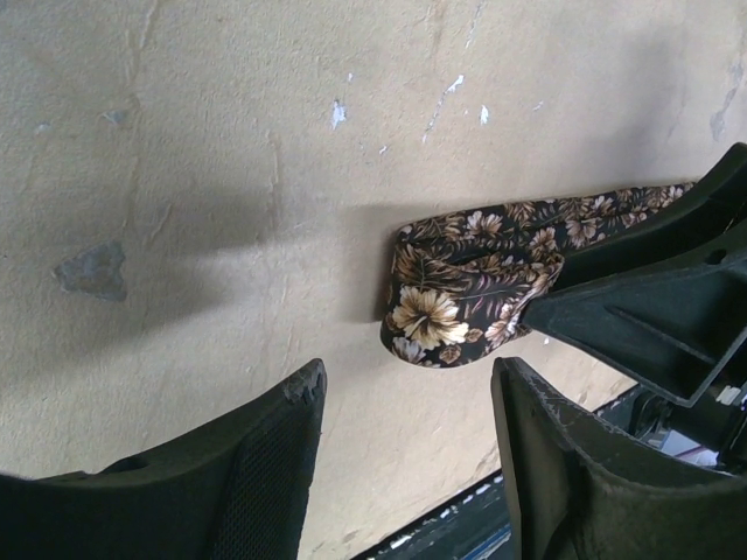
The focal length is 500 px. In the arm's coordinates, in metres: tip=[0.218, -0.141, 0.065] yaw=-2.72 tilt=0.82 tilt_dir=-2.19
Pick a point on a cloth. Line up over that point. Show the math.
Cloth: at (480, 256)
Where the gripper would land: (316, 300)
Error right in the image ≈ 0.069 m
Error up in the image ≈ 0.004 m
Image right, in the arm's axes = (cos(yaw), sin(yaw)) = (cos(-2.72), sin(-2.72)) = (-0.912, -0.409)
Image up, in the arm's axes = (-sin(yaw), cos(yaw)) = (0.409, -0.912)
Move = error right · image right + error up · image up = 0.069 · (-0.912, -0.409) + 0.004 · (0.409, -0.912) = (-0.061, -0.032) m
Target = tip + move = (0.218, -0.141) + (-0.061, -0.032) = (0.157, -0.173) m
Distance to move = √((-0.061)² + (-0.032)²) = 0.069 m
Lined up to begin with (within 0.02 m)? 0.069 ≥ 0.02, so no
